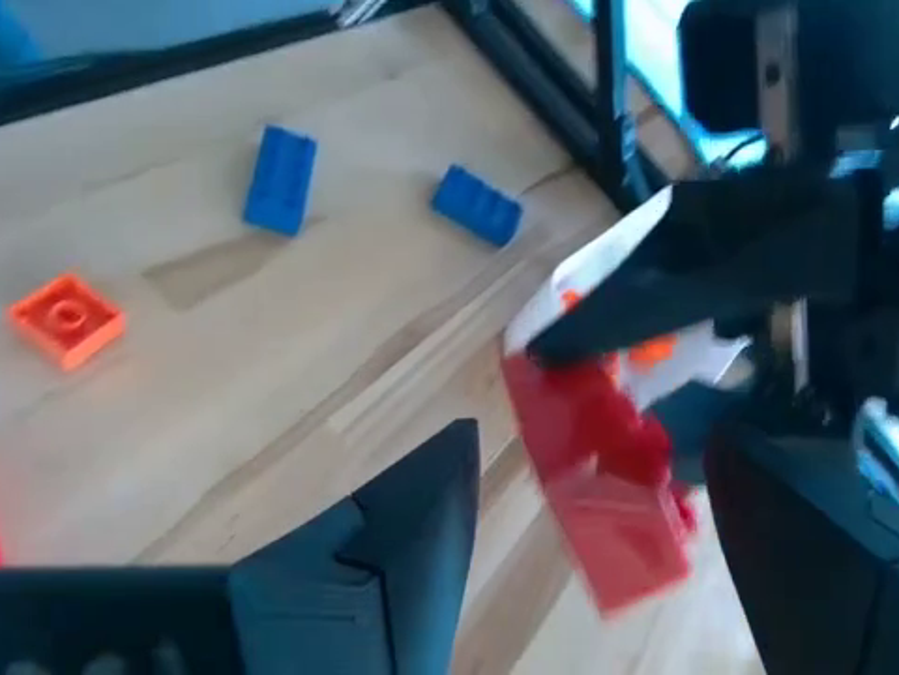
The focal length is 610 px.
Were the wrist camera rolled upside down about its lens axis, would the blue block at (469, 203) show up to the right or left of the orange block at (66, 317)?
Left
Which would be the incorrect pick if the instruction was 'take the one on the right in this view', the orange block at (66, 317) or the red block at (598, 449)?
The orange block
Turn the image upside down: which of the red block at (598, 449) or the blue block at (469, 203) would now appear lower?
The blue block
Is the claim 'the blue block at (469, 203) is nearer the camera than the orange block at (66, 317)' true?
No
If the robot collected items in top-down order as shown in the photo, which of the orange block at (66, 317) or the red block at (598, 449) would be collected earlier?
The orange block
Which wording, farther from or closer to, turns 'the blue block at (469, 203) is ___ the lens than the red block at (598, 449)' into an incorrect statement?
Closer to
